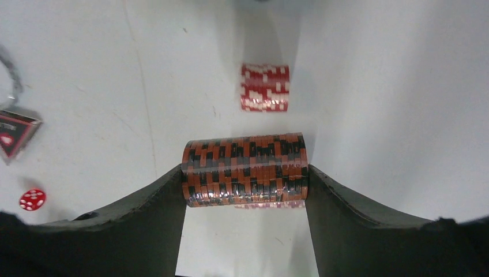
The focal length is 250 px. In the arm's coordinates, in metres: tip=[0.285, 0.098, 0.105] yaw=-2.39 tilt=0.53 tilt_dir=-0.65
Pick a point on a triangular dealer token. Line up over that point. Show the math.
Triangular dealer token: at (19, 126)
Where the gripper would land: (245, 168)
Offset right in the picture ≈ -0.245 m
Offset up in the picture ≈ -0.005 m (measured parallel to the ground, though from here the point appears above the landing spot)
Picture right, in the arm's axes = (cos(yaw), sin(yaw)) = (cos(-2.39), sin(-2.39)) = (-0.731, -0.683)
Picture up, in the arm's axes = (-sin(yaw), cos(yaw)) = (0.683, -0.731)
Move = offset right * picture right + offset up * picture up = -0.245 * (-0.731, -0.683) + (-0.005) * (0.683, -0.731) = (0.176, 0.171) m
Goal = tip + move = (0.285, 0.098) + (0.176, 0.171) = (0.461, 0.269) m
Length of the move = sqrt(0.176^2 + 0.171^2) = 0.245 m
Lined up already (within 0.02 m)? 0.245 >= 0.02, so no
